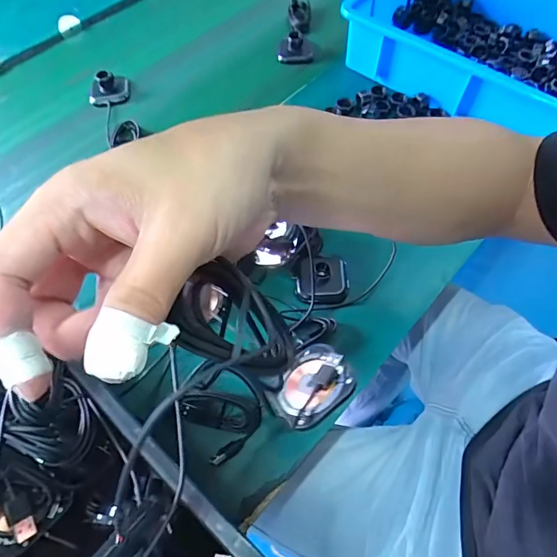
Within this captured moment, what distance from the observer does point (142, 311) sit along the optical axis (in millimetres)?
139

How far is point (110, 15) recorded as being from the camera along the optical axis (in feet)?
2.484

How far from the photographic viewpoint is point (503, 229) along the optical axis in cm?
30.4

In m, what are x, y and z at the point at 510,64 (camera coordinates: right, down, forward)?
(0.344, -0.317, 0.619)

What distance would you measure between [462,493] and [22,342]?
479 millimetres

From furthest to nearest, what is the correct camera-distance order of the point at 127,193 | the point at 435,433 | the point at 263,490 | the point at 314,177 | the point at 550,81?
the point at 550,81 → the point at 435,433 → the point at 263,490 → the point at 314,177 → the point at 127,193

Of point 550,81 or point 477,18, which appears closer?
point 550,81

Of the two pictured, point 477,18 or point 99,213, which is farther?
point 477,18

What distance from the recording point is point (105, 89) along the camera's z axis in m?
0.630

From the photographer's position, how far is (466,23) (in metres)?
0.649

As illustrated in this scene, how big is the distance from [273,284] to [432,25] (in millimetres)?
524

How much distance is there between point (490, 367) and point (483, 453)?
119 mm

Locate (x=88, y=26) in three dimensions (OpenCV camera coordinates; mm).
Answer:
(-338, -447, 740)

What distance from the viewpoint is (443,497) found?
0.471 metres

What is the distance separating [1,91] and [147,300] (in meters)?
0.709

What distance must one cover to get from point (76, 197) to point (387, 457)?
0.500 m

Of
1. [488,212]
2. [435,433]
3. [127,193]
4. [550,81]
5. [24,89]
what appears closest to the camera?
[127,193]

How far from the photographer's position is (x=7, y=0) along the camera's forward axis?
0.731 meters

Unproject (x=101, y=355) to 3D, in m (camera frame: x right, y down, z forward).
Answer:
(-0.055, 0.024, 0.133)

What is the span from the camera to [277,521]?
0.507 metres

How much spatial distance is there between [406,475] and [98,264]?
0.455m

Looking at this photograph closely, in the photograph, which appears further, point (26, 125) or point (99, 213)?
point (26, 125)

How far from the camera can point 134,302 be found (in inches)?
5.42
